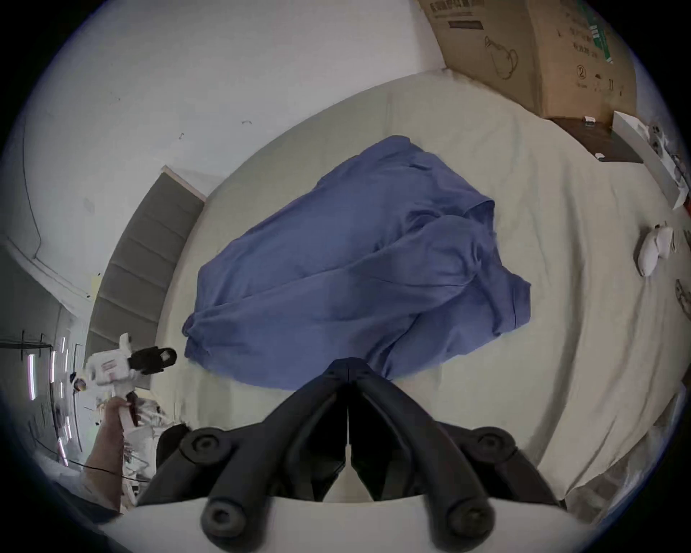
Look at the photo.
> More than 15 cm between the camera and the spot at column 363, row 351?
Yes.
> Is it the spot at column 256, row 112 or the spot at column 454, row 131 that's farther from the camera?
The spot at column 256, row 112.
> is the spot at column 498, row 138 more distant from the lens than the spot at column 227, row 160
No.
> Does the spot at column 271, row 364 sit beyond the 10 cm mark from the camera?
Yes.
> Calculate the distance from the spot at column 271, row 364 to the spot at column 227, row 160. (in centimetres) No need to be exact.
113 cm.
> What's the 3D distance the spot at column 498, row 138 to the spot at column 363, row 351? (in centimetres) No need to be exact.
41 cm.
